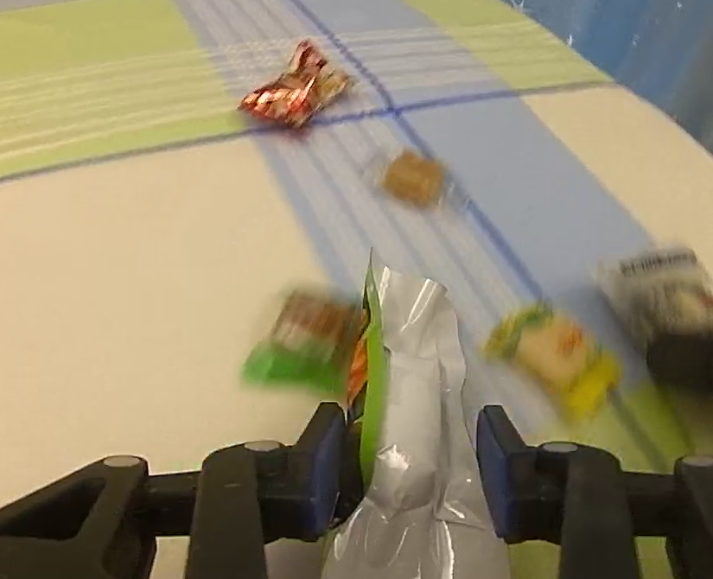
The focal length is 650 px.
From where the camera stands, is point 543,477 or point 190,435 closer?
point 543,477

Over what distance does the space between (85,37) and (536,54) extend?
0.269 metres

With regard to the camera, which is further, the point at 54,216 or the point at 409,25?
the point at 409,25

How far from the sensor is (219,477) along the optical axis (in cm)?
9.2

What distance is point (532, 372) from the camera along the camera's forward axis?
0.670 ft

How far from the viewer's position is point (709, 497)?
7.7 cm

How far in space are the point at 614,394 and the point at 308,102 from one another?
0.177 m

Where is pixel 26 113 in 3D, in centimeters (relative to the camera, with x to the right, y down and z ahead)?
(-15.5, -7.9, 26.4)

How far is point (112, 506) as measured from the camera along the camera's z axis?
0.082 metres

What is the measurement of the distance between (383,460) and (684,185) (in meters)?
0.249

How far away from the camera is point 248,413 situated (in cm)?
18.4

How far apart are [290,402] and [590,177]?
0.186 m

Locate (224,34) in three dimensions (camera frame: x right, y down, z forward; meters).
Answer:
(-0.075, -0.139, 0.332)

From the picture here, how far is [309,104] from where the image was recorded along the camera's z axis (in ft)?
0.914

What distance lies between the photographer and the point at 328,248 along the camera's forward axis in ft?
0.767

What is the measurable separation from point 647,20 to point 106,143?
34.03 inches

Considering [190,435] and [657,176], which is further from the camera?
[657,176]

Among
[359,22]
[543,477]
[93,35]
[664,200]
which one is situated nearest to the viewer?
[543,477]

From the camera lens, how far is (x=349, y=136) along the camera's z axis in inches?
11.15

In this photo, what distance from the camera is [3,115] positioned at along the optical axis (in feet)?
0.856

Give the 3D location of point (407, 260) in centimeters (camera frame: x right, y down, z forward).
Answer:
(1.9, -1.1, 23.6)

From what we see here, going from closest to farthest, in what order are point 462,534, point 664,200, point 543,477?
point 543,477 < point 462,534 < point 664,200

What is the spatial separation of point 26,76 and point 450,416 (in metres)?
0.271
